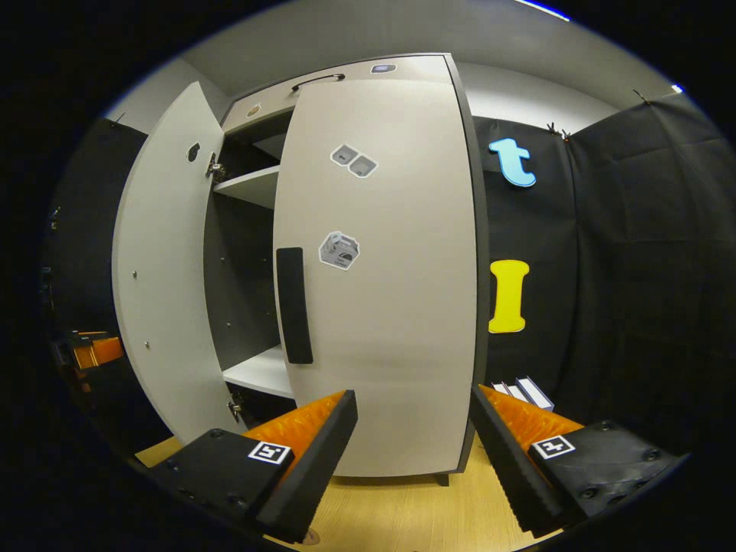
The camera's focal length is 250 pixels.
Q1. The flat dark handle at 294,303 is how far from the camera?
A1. 10.6 in

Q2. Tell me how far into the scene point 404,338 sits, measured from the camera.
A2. 11.1 in

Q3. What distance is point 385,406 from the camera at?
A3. 11.4 in

